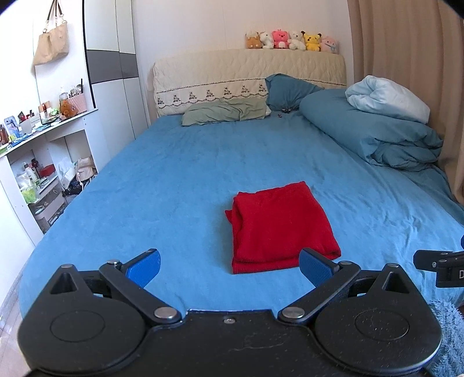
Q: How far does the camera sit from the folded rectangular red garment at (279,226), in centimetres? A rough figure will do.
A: 47 cm or so.
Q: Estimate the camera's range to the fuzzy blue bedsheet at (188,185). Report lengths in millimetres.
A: Maybe 700 mm.
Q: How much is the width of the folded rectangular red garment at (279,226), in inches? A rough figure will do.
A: Looks like 8 in.
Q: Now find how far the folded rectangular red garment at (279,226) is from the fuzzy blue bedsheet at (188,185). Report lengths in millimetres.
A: Straight line: 355 mm.
